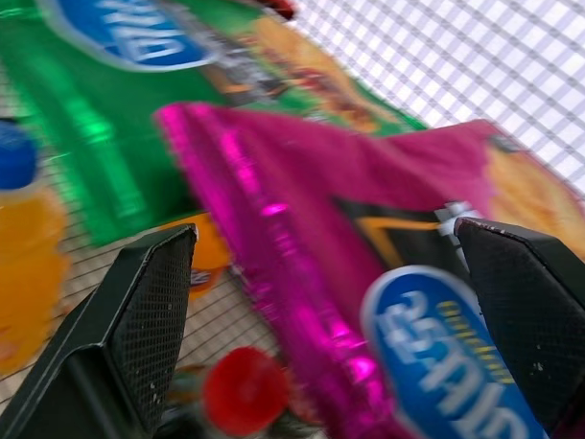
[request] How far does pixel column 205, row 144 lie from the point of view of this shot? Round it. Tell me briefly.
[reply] Roughly 0.09 meters from the viewpoint.
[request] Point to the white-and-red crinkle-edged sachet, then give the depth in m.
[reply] I don't see the white-and-red crinkle-edged sachet anywhere in the frame.
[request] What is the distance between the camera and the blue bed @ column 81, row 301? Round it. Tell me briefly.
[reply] I can't spot any blue bed.
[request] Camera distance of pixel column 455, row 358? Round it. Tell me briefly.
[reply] Around 0.10 meters.
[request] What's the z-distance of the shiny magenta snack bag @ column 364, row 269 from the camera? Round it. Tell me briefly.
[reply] Its depth is about 0.10 meters.
